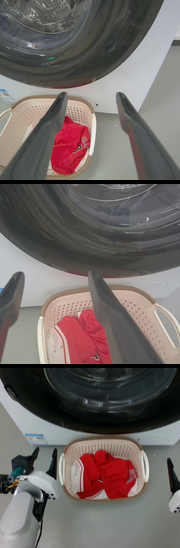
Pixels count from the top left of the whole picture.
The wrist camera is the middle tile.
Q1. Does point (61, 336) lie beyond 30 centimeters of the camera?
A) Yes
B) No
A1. A) Yes

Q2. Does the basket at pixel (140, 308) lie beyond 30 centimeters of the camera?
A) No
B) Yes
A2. B) Yes

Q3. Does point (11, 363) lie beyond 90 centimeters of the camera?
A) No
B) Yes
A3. A) No

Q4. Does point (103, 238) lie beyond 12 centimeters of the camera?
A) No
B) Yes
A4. B) Yes

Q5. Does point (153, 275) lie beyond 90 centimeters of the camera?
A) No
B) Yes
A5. A) No

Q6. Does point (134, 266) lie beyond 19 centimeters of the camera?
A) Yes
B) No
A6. A) Yes

